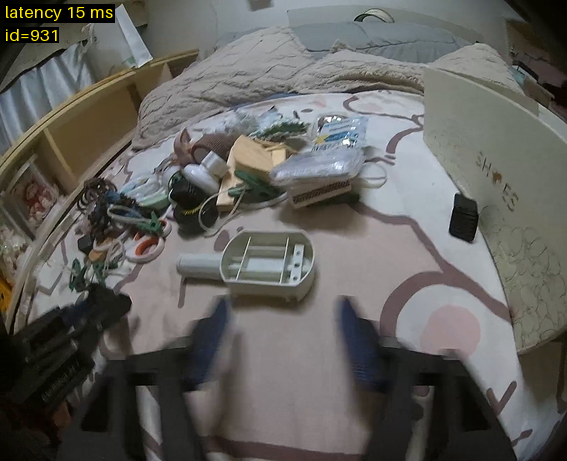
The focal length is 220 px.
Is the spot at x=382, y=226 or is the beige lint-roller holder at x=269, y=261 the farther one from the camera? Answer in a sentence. For the spot at x=382, y=226 versus the beige lint-roller holder at x=269, y=261, the deeper object is the spot at x=382, y=226.
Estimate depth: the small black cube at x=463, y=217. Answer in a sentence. From where the picture was taken, the small black cube at x=463, y=217 is about 0.129 m away.
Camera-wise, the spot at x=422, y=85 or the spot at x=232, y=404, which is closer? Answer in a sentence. In the depth comparison of the spot at x=422, y=85 and the spot at x=232, y=404, the closer one is the spot at x=232, y=404.
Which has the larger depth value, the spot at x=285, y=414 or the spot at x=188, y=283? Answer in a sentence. In this photo, of the spot at x=285, y=414 and the spot at x=188, y=283, the more distant one is the spot at x=188, y=283.
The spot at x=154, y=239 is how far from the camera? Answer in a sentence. From the viewpoint of this photo, the spot at x=154, y=239 is 0.211 m away.
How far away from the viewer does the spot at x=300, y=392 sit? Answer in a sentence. The camera depth at the spot at x=300, y=392 is 0.101 m.
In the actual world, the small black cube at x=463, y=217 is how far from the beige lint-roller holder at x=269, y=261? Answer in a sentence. The small black cube at x=463, y=217 and the beige lint-roller holder at x=269, y=261 sit about 0.153 m from each other.
